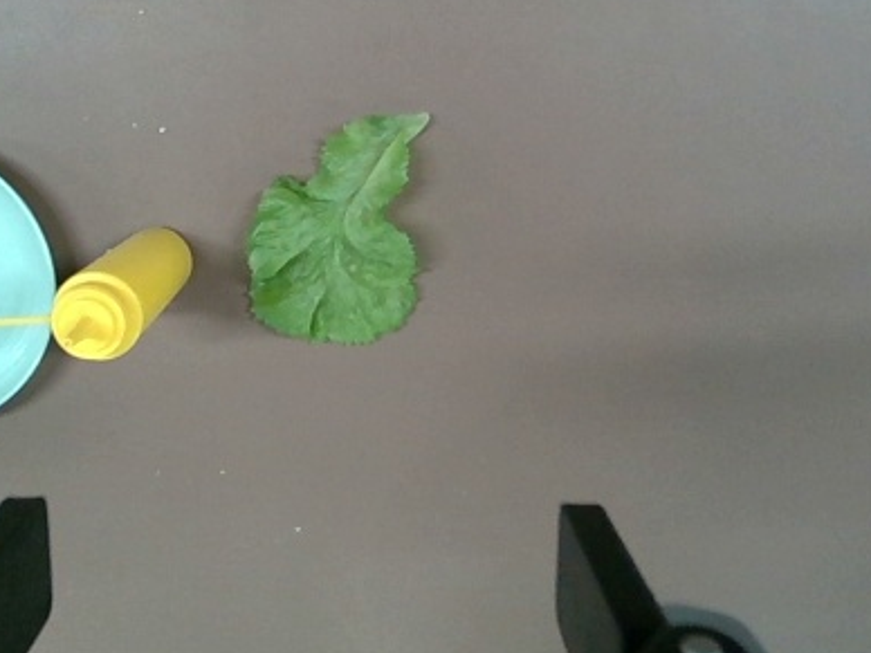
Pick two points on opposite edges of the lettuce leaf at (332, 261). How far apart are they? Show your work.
True size ≈ 14.4 cm
Edge pixels: (328, 341), (339, 128)
Size in the image = √((339 − 328)² + (341 − 128)²) = 213 px
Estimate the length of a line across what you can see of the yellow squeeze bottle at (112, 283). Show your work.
True size ≈ 4.5 cm
Edge pixels: (91, 262), (151, 323)
Size in the image = √((151 − 91)² + (323 − 262)²) = 86 px
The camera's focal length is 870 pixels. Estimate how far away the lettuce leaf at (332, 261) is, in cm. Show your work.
Depth = focal length × true size / size in the image = 870 × 14.4 / 213 = 58.8 cm
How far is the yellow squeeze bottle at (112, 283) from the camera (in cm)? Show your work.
Depth = focal length × true size / size in the image = 870 × 4.5 / 86 = 45.5 cm
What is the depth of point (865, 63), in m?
0.56
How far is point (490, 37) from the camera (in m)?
0.56
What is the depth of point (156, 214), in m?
0.58
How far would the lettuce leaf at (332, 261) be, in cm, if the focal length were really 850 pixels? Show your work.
Depth = focal length × true size / size in the image = 850 × 14.4 / 213 = 57.5 cm
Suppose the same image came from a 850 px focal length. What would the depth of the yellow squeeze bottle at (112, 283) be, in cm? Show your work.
Depth = focal length × true size / size in the image = 850 × 4.5 / 86 = 44.5 cm
